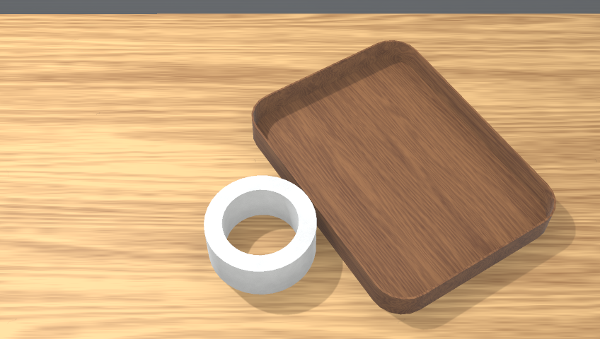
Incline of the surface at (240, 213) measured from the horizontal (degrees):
90 deg
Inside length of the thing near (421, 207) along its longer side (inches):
11.4in
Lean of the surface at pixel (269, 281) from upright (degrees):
0 deg
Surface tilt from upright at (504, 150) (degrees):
0 deg
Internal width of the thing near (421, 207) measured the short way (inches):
8.5in
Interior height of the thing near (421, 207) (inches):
1.2in
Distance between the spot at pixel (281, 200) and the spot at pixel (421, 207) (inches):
6.0in
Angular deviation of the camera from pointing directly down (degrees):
35 deg
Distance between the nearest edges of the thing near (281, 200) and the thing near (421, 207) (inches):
0.2in
